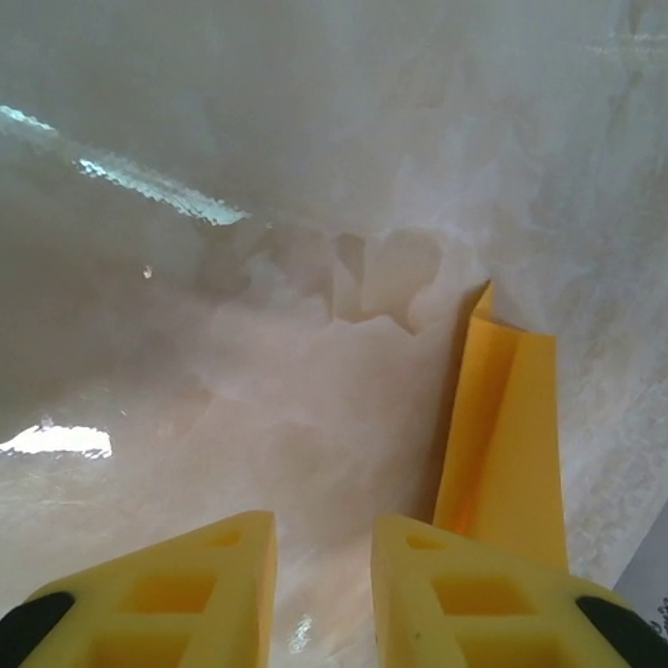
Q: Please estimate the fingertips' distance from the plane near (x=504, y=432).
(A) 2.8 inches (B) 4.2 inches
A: (B)
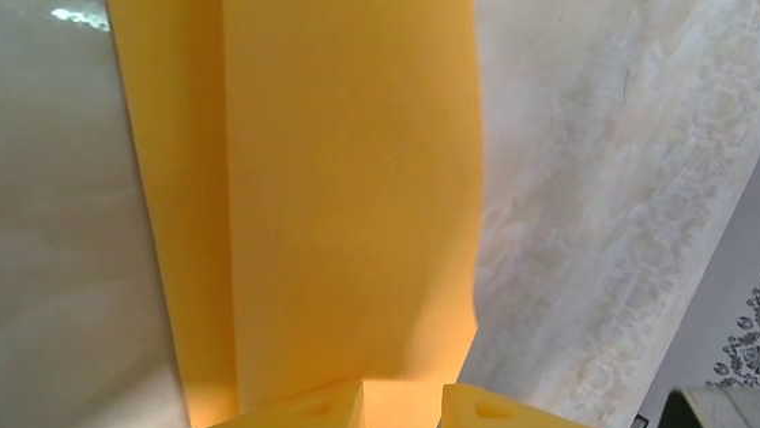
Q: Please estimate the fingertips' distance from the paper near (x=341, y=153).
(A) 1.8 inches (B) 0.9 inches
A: (A)
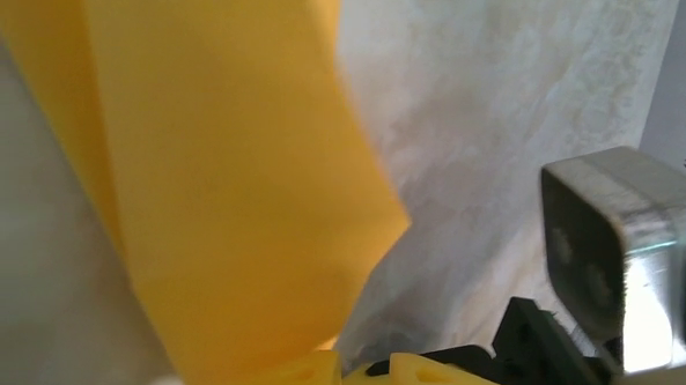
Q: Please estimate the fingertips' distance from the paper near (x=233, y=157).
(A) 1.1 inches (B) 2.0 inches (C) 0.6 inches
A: (B)
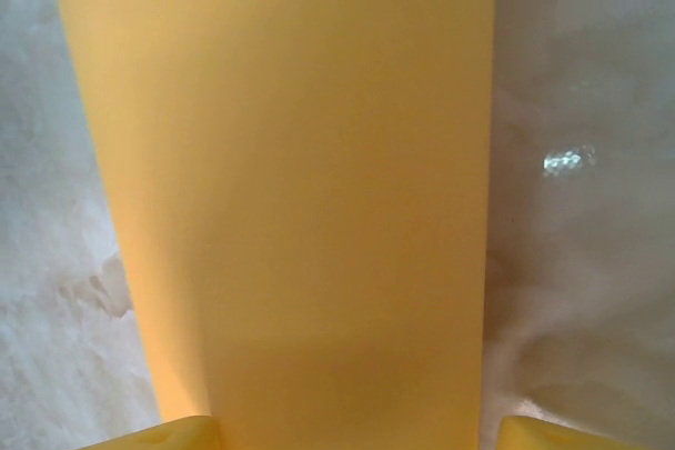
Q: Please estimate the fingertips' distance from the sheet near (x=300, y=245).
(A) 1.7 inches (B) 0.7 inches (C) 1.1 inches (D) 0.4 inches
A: (A)
